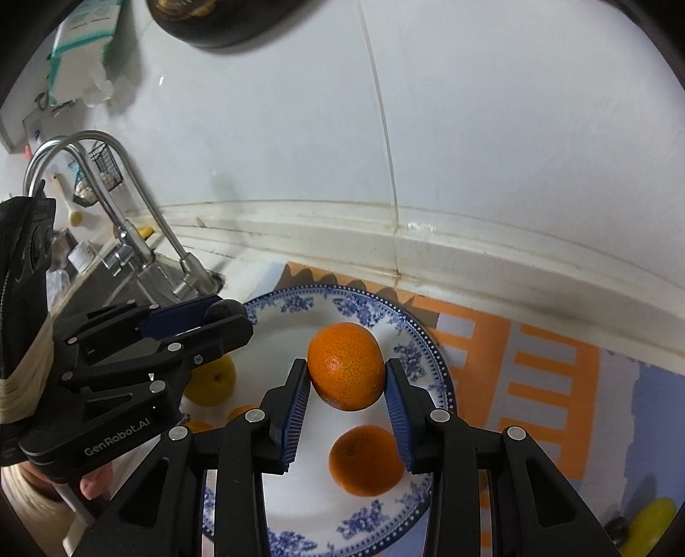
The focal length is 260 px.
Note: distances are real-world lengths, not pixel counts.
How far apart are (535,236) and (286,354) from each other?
8.26 inches

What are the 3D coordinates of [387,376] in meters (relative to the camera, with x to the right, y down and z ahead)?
(0.018, 0.035, 0.109)

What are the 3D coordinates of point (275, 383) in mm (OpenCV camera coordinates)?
(-53, 65, 182)

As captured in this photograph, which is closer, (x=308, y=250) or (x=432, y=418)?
(x=432, y=418)

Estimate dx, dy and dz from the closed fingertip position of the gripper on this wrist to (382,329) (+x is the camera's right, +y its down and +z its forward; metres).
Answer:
(0.024, -0.012, 0.059)

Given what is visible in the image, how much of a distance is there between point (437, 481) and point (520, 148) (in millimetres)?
174

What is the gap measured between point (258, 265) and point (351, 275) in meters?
0.120

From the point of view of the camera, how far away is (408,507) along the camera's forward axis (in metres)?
0.103

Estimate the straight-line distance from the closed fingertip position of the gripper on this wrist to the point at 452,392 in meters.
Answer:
0.067

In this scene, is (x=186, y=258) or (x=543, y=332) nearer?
(x=543, y=332)

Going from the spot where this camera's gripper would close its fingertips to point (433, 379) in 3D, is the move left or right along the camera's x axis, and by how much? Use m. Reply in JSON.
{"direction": "right", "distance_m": 0.052}

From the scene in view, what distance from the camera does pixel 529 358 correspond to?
0.151 m

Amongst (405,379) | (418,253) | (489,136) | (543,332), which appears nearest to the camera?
(405,379)

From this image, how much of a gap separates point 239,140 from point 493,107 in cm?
22.9

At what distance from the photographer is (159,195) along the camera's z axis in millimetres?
394

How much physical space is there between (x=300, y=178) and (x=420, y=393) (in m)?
0.211

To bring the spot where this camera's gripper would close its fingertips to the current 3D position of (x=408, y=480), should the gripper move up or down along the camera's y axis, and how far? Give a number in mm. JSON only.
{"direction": "down", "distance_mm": 64}

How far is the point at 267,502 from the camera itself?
0.122m

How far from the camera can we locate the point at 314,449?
0.145 meters

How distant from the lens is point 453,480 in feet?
0.158

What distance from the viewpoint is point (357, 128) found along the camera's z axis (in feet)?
0.539

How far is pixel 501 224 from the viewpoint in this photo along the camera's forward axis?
0.543ft

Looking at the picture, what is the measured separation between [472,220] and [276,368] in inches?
7.32

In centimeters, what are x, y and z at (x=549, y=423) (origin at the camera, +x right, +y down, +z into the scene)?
(13.2, 8.3, 11.9)

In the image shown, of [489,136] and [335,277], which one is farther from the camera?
[335,277]

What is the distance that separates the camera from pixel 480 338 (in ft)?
0.562

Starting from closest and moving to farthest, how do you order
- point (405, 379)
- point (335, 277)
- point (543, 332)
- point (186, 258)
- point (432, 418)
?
point (432, 418)
point (405, 379)
point (543, 332)
point (335, 277)
point (186, 258)
